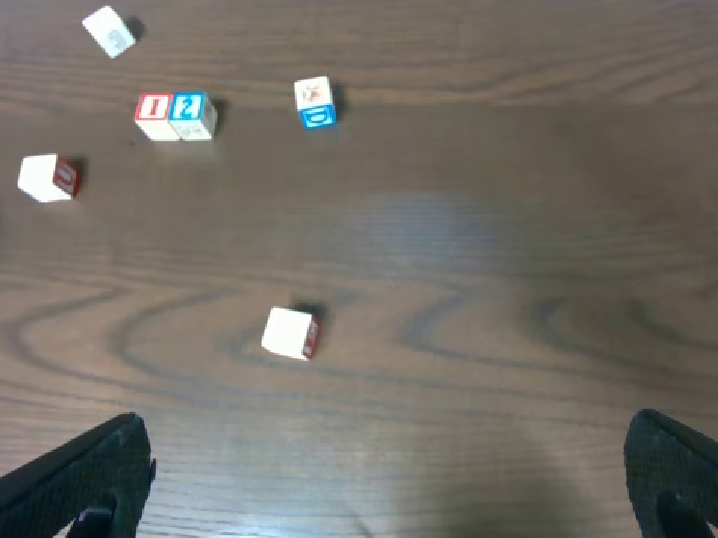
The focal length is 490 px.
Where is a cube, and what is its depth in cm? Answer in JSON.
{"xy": [291, 328], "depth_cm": 35.5}
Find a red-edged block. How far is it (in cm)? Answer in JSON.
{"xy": [153, 123], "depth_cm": 43.1}
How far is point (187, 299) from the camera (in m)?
0.401
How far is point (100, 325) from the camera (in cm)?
40.0
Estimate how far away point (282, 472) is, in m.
0.351
